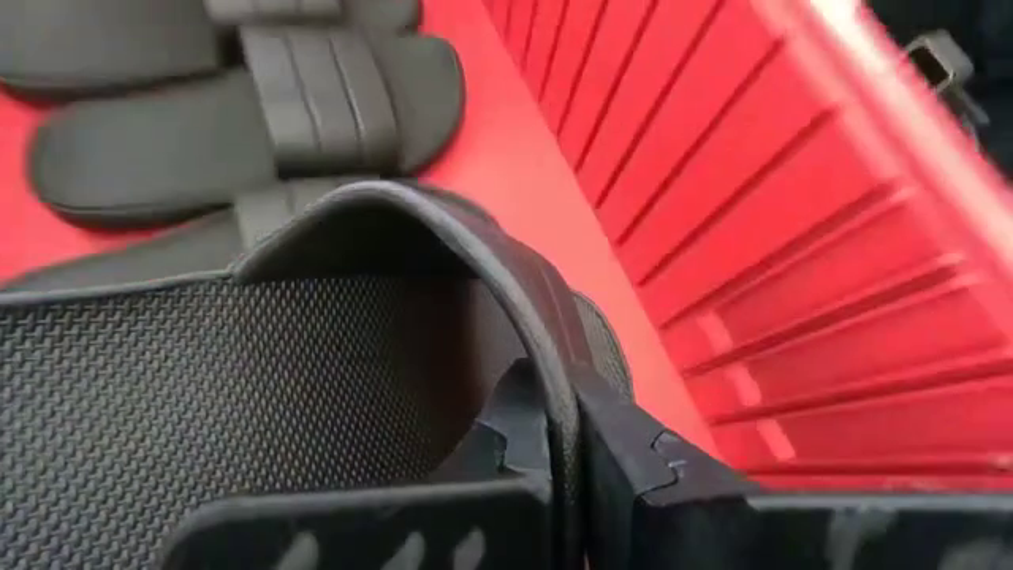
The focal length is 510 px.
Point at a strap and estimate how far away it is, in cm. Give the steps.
Pixel: (318, 79)
Opposite edges: (264, 113), (383, 80)
Span in the image = √((383 - 264)² + (113 - 80)²) = 123 px
True span ≈ 7.4 cm
Distance = focal length × true span / span in the image = 510 × 7.4 / 123 = 30.7 cm
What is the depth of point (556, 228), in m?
0.358
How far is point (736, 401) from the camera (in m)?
0.290
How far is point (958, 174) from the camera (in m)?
0.165
